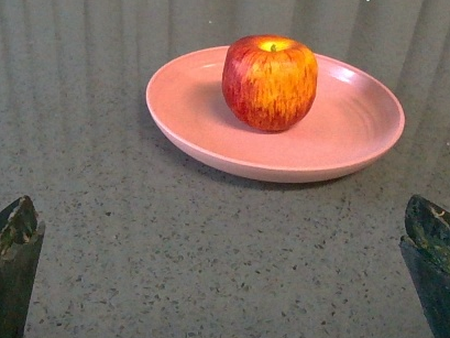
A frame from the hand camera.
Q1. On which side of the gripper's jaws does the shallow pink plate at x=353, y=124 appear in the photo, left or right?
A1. right

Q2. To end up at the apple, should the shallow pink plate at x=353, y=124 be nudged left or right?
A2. left

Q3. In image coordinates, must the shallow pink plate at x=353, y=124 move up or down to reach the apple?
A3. up

